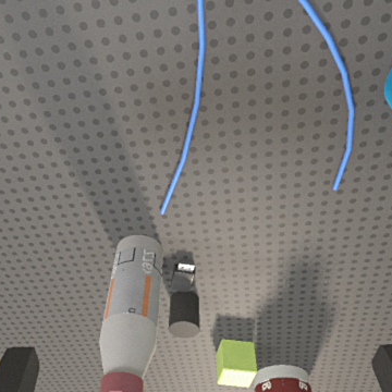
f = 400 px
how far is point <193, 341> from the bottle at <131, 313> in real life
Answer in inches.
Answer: 8.0 inches.
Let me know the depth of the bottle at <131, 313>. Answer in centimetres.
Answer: 29.7 centimetres.
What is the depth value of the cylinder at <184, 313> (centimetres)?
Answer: 38.9 centimetres.
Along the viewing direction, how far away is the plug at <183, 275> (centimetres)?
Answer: 37.8 centimetres.
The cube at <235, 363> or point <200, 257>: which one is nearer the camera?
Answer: Point <200, 257>.
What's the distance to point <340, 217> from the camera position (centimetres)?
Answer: 34.2 centimetres.
